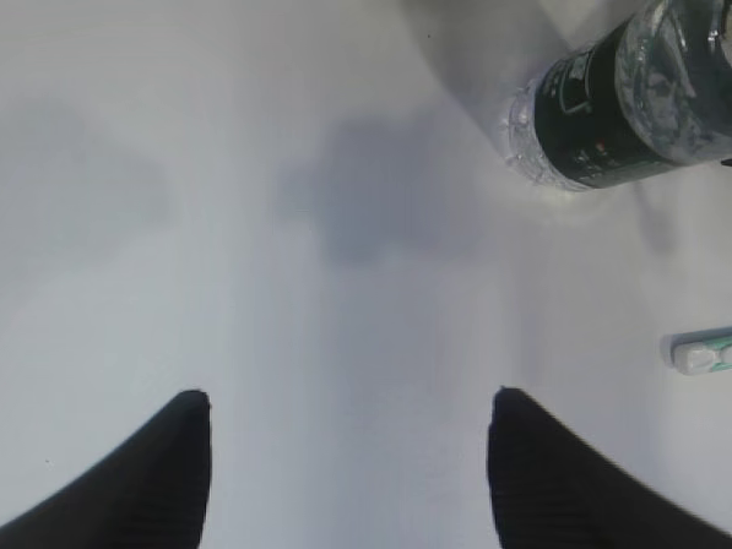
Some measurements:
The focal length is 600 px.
Prompt: How far past the fingertips, in the pointing direction, is the bottle near [635, 107]? I need it in inches.
Response: 4.2 in along the approach axis.

Prompt: does the gripper need to shift left to line up with the bottle near [635, 107]
True or false?
Response: False.

Prompt: How much up-down offset separates the bottle near [635, 107] from the TCP's approach line in the tool frame? I need it in inches.
Response: 2.1 in up.

